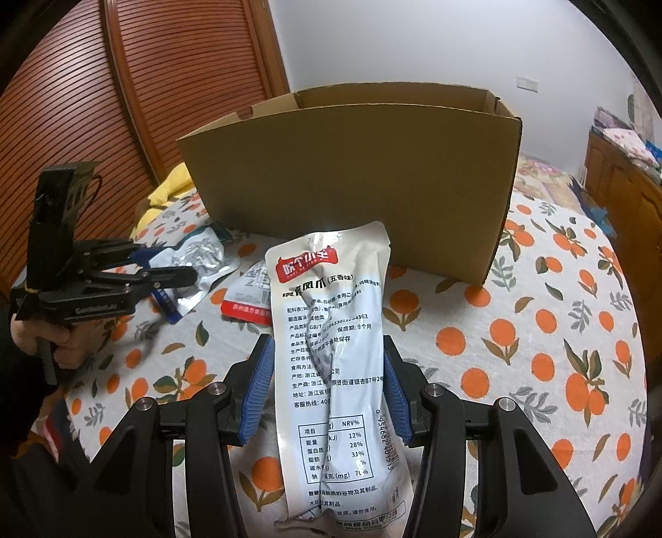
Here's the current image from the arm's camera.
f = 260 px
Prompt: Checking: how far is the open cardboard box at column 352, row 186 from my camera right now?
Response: 16.2 centimeters

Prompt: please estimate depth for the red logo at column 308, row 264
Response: 14.2 centimeters

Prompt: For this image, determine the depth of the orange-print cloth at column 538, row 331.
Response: 12.6 centimeters

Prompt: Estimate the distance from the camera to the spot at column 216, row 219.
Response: 28.8 centimeters

